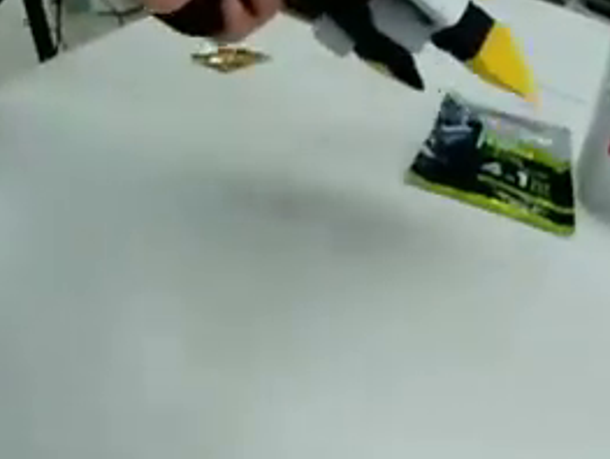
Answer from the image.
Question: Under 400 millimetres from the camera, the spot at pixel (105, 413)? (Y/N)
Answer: Y

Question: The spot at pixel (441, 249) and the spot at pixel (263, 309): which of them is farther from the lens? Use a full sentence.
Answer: Of the spot at pixel (441, 249) and the spot at pixel (263, 309), the camera is farther from the spot at pixel (441, 249).

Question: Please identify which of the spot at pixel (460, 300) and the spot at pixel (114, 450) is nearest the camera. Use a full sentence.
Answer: Weighing the spot at pixel (460, 300) against the spot at pixel (114, 450) for camera distance, the nearer is the spot at pixel (114, 450).

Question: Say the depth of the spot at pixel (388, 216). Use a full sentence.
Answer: As far as I can tell, the spot at pixel (388, 216) is 286 millimetres from the camera.

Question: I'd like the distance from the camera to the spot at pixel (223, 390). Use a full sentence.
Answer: The estimated depth of the spot at pixel (223, 390) from the camera is 193 millimetres.

